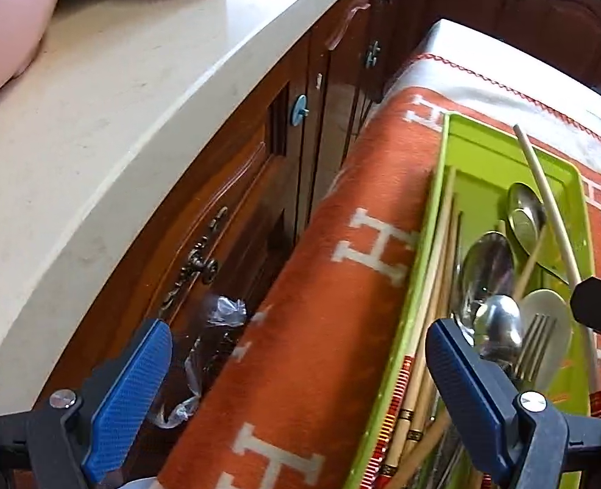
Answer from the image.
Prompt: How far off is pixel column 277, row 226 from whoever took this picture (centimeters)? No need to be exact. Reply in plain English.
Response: The z-distance from the camera to pixel column 277, row 226 is 50 cm.

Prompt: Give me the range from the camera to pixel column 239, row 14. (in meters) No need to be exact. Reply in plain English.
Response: The depth of pixel column 239, row 14 is 0.20 m.

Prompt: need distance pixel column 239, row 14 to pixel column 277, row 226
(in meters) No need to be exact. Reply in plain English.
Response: The distance separating pixel column 239, row 14 and pixel column 277, row 226 is roughly 0.33 m.

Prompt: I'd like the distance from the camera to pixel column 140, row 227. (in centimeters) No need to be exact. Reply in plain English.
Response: The distance between the lens and pixel column 140, row 227 is 16 cm.

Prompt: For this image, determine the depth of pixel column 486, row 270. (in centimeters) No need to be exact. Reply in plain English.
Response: Pixel column 486, row 270 sits 20 cm from the camera.

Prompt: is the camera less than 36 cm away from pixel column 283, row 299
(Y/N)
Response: Y.

